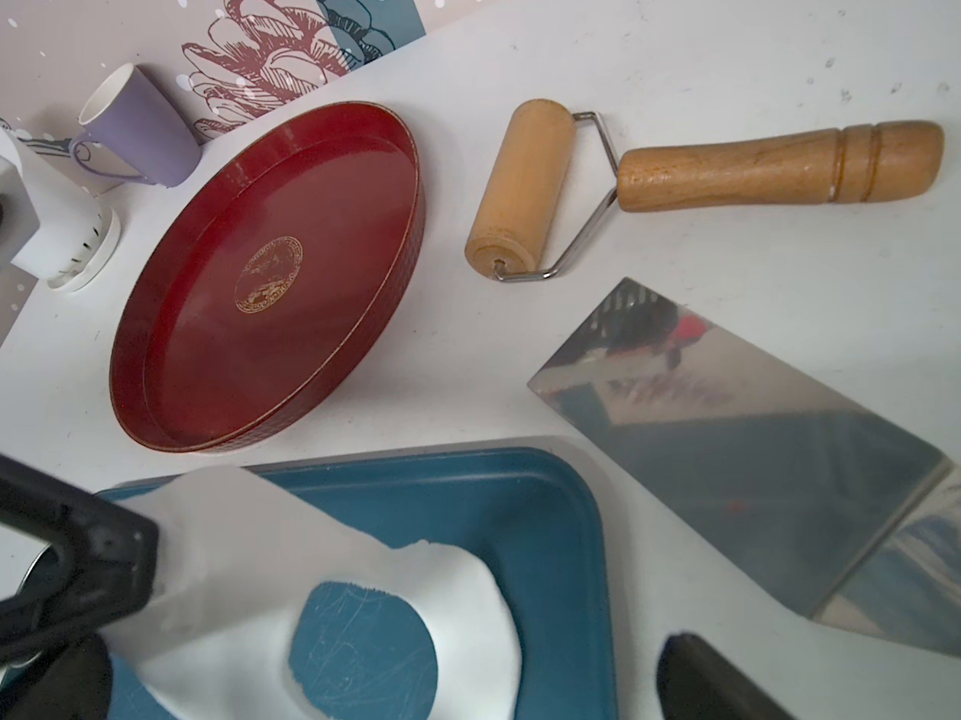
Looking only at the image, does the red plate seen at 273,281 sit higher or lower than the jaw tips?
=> Higher.
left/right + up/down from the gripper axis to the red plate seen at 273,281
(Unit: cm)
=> Left 10.9 cm and down 3.9 cm.
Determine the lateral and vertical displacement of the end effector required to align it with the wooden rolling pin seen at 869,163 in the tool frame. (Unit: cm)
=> Right 18.0 cm and up 6.4 cm.
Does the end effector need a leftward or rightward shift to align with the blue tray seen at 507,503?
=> Right.
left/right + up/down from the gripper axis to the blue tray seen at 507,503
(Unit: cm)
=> Right 4.4 cm and down 6.8 cm.
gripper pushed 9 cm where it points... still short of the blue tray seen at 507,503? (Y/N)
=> Y.
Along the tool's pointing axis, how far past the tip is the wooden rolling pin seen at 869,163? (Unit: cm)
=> 15.3 cm.
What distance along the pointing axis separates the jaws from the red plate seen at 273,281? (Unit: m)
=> 0.333 m.
